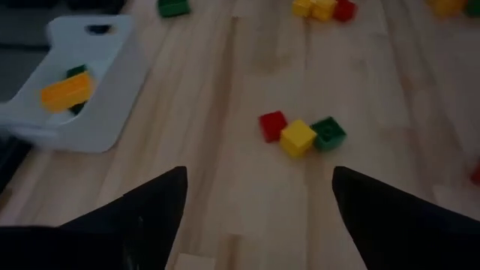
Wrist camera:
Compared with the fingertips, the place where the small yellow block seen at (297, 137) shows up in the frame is higher.
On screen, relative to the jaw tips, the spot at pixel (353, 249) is lower.
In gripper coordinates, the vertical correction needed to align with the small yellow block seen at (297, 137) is 0.043 m down.
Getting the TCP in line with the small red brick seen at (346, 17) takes 0.175 m to the right and 0.109 m up.
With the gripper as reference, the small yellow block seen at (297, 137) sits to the right.
